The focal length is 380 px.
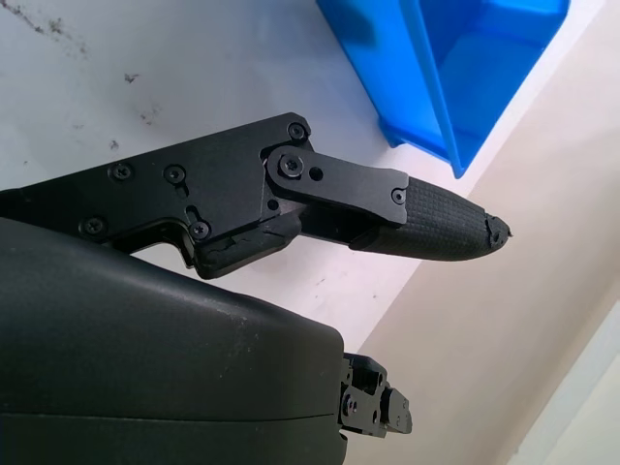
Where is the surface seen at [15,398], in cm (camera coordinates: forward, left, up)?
(4.7, 3.8, -2.1)

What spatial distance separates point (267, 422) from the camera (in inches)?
2.77

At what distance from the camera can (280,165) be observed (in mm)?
82

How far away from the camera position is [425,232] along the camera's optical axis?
0.098m

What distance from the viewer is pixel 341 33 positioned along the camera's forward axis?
212mm

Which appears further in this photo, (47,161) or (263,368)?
(47,161)

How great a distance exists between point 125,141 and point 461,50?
11.17 inches

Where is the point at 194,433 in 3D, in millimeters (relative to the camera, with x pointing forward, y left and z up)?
(61, 20, -32)

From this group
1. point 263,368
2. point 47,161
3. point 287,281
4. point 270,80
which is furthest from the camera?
point 287,281

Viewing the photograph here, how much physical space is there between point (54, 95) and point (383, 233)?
0.409ft

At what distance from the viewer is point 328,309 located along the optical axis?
1.292 ft

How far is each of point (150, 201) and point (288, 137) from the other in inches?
1.31

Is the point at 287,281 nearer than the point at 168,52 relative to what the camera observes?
No

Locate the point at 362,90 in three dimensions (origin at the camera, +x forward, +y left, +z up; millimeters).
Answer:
(262, -31, 99)

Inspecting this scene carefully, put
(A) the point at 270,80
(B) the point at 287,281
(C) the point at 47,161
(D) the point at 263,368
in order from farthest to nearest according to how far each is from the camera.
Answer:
(B) the point at 287,281
(A) the point at 270,80
(C) the point at 47,161
(D) the point at 263,368

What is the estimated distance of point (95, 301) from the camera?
0.053m

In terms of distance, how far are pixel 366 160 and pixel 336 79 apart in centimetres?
8.5

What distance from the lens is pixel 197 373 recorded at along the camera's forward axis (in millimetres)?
61

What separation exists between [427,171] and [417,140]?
144mm

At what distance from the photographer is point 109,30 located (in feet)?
0.446

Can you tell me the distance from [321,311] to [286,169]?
311mm

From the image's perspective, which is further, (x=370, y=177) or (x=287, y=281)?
(x=287, y=281)

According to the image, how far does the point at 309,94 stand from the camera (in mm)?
225
